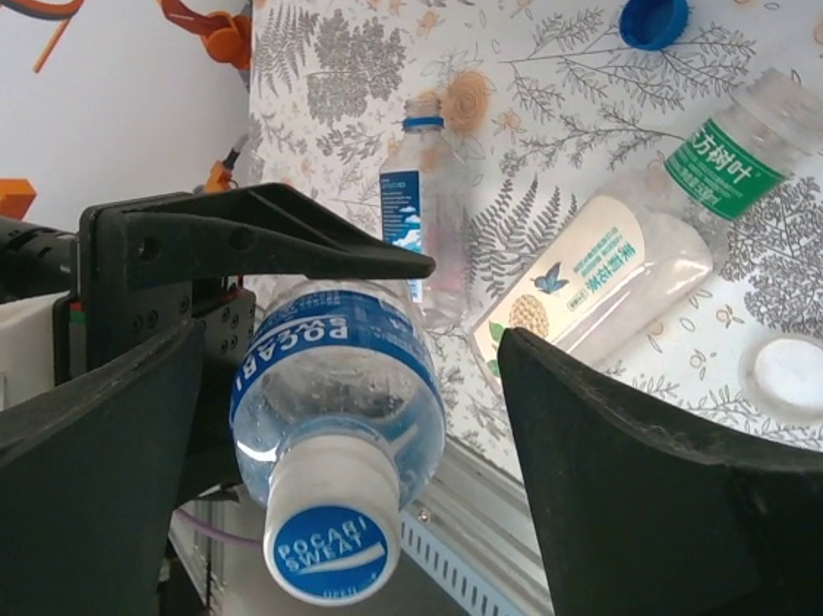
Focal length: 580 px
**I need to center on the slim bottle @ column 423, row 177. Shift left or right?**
I'm going with right.

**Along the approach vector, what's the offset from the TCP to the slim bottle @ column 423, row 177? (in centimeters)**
I'd say 21.6 cm.

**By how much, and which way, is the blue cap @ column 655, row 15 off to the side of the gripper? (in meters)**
Probably 0.156 m right.

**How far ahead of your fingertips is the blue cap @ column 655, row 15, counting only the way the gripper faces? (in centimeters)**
20.9 cm in the pointing direction.

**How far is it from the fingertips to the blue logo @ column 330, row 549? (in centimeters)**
5.0 cm away.

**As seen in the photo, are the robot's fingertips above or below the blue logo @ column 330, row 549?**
In the photo, the robot's fingertips are above the blue logo @ column 330, row 549.

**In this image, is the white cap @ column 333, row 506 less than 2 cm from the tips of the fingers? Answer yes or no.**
No

